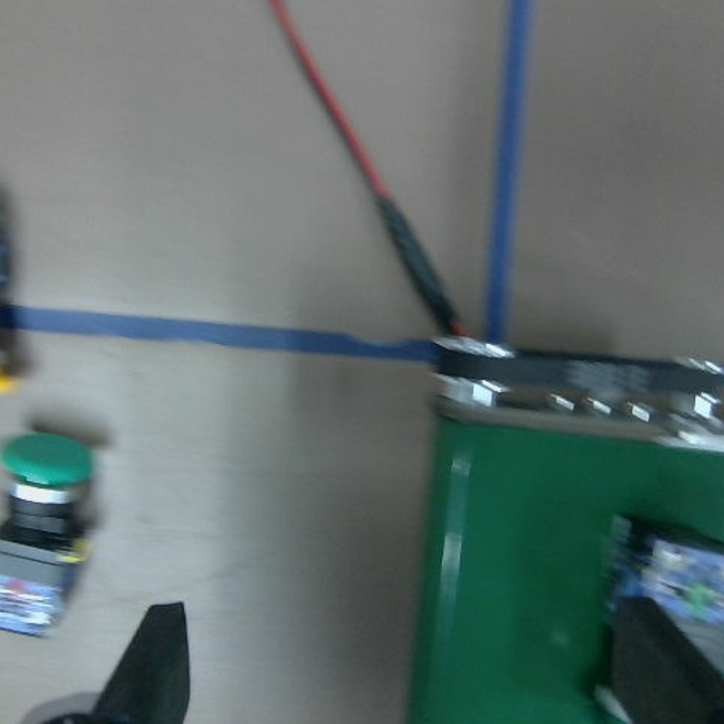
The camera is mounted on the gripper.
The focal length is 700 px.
how far to strafe and how far to raise or lower to aim at the green-capped button at 42,459
[inches] Leave out the unit. Positive means left and down.
Answer: (+5.2, -0.2)
Tell me the along-axis distance from the gripper's tips to the green-capped button at 42,459. [inches] Leave out the unit.
Answer: 4.8
